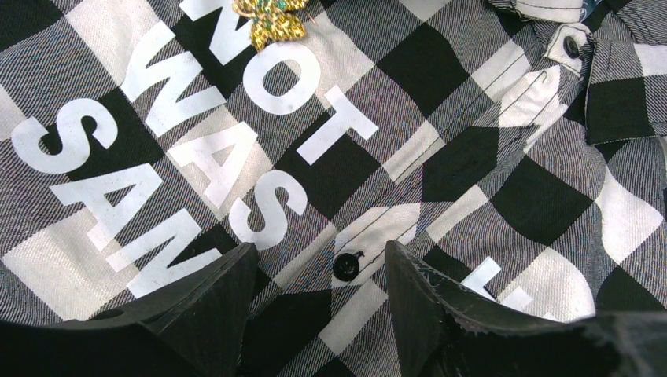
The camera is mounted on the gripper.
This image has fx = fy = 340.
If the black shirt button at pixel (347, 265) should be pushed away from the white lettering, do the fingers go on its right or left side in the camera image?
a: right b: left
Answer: b: left
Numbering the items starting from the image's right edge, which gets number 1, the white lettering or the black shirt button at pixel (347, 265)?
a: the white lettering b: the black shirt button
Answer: b: the black shirt button
